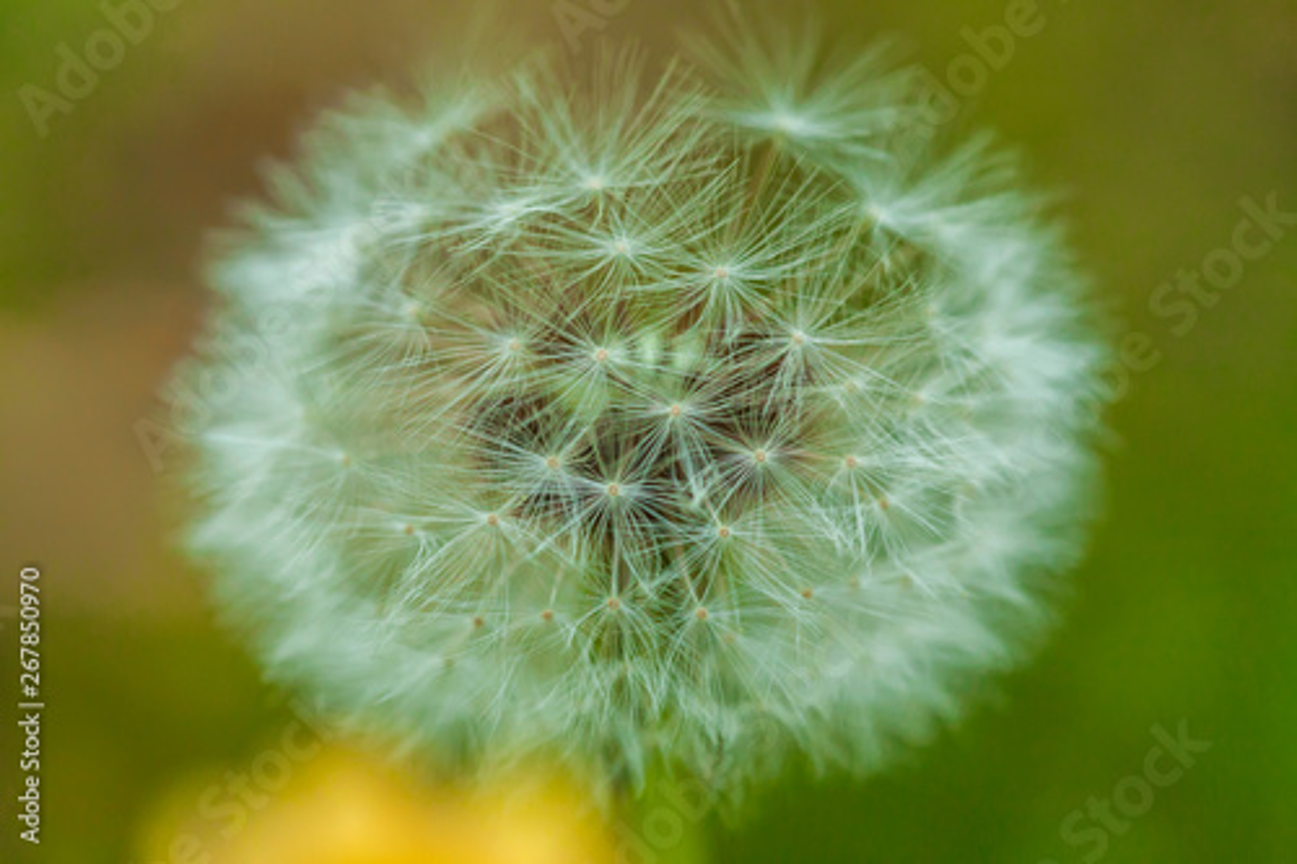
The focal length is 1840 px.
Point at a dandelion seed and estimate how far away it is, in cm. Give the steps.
Position in the image: (647, 413)
Endpoints: (195, 437), (1098, 390)
Size in the image = √((1098 − 195)² + (437 − 390)²) = 904 px
Physical size ≈ 4.4 cm
Distance = focal length × physical size / size in the image = 1840 × 4.4 / 904 = 9.0 cm
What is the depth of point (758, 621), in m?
0.089
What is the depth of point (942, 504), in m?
0.092
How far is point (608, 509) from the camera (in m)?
0.084
